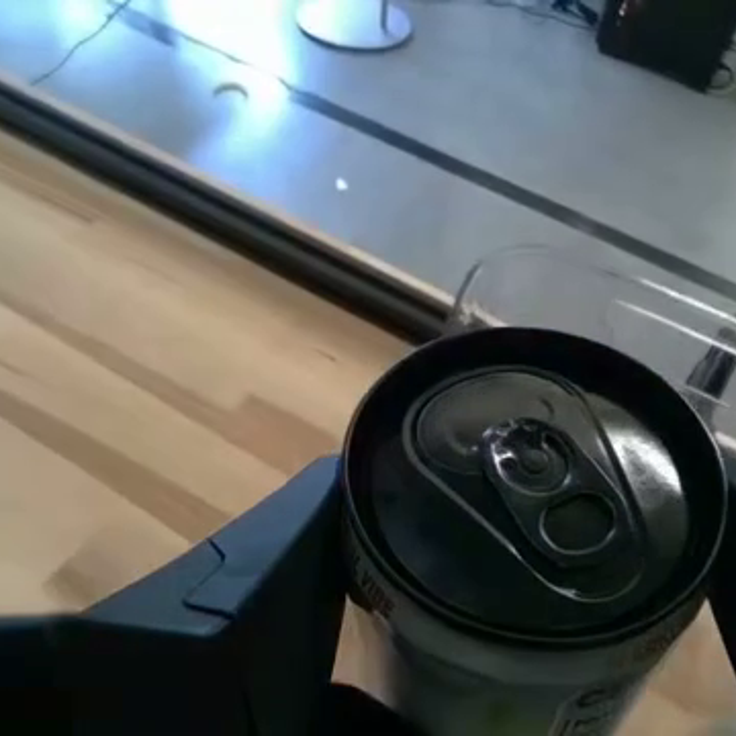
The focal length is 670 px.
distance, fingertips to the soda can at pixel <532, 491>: 1.1 in
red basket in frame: no
